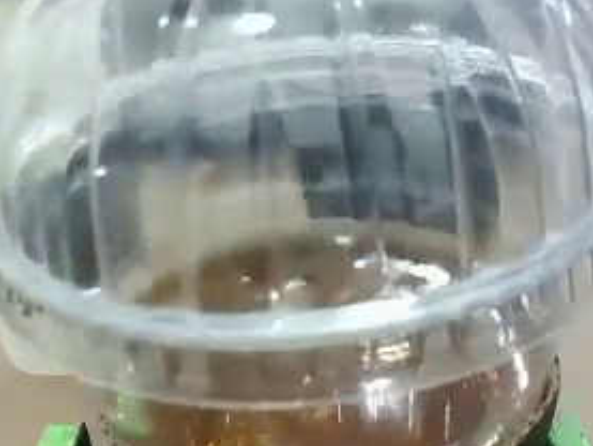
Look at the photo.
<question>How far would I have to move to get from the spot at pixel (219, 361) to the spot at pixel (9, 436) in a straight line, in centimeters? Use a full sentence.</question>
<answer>A string stretched from the spot at pixel (219, 361) to the spot at pixel (9, 436) would measure 22.9 centimeters.</answer>
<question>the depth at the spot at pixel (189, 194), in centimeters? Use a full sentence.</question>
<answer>The z-distance from the camera to the spot at pixel (189, 194) is 7.7 centimeters.</answer>
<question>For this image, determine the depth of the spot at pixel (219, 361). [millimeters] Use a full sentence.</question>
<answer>In camera coordinates, the spot at pixel (219, 361) has a depth of 74 millimeters.</answer>
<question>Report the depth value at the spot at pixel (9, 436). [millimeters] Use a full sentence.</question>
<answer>From the viewpoint of this photo, the spot at pixel (9, 436) is 269 millimeters away.</answer>
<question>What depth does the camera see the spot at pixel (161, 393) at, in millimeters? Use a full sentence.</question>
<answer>From the lens, the spot at pixel (161, 393) is about 77 millimeters away.</answer>
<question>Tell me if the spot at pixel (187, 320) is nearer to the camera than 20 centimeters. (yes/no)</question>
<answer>Yes.</answer>
